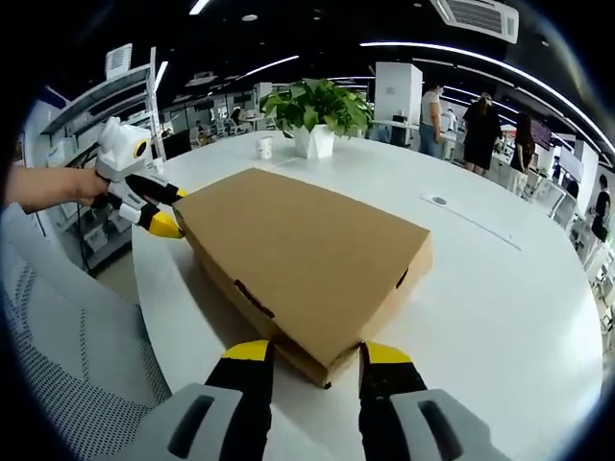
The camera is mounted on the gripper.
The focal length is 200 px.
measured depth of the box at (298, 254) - 0.14 m
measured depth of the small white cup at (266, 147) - 0.69 m
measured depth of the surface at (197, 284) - 0.24 m
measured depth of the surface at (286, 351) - 0.11 m
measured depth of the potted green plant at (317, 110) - 0.54 m
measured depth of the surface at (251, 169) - 0.29 m
